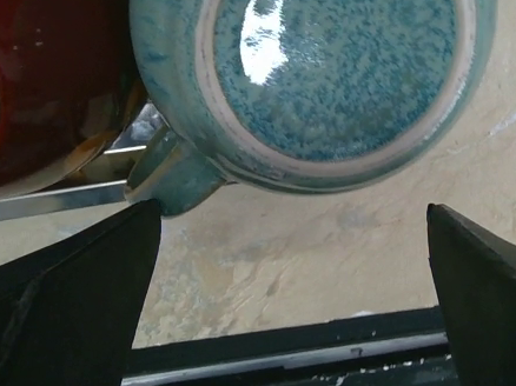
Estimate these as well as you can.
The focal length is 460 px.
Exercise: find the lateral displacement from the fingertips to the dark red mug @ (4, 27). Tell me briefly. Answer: About 6.5cm to the left.
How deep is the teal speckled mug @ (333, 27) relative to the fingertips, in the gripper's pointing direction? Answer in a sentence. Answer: I'd say 1.2cm.
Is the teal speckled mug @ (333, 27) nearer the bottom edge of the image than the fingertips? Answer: No.
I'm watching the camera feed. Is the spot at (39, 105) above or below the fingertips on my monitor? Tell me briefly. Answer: In the camera image, the spot at (39, 105) is above the fingertips.
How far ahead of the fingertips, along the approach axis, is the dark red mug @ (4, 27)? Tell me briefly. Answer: About 1.0cm.
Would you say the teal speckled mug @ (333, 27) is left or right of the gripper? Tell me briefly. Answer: Right, I think.
